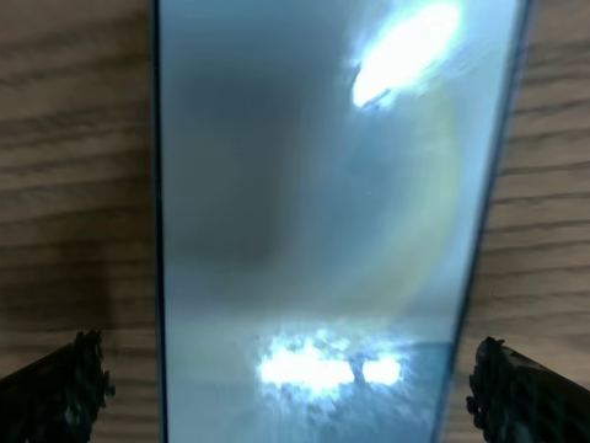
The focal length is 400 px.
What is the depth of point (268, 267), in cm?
10.0
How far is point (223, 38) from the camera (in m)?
0.08
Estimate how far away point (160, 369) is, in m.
0.11
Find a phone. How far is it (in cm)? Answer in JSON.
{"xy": [332, 99], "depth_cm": 8.8}
